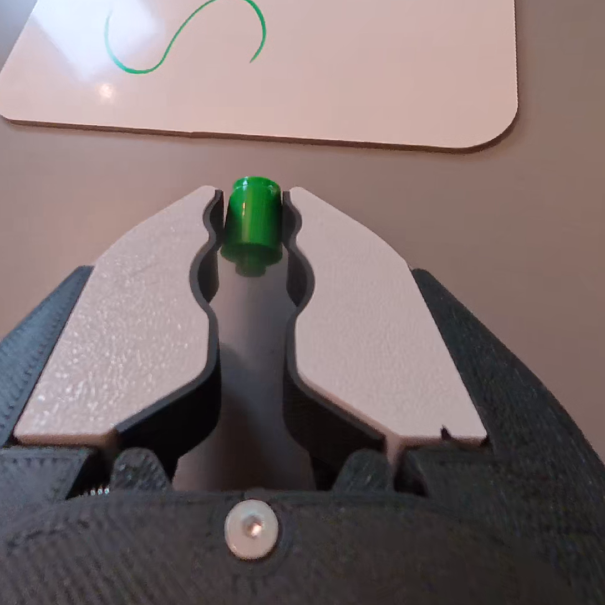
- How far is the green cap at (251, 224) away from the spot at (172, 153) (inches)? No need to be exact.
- 3 in
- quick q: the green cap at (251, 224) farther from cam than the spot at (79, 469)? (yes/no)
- yes
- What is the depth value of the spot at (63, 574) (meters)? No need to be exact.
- 0.05 m
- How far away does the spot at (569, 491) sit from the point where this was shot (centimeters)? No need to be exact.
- 7 cm
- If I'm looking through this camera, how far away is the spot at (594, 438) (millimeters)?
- 141 mm
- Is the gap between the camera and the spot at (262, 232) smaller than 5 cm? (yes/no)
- no
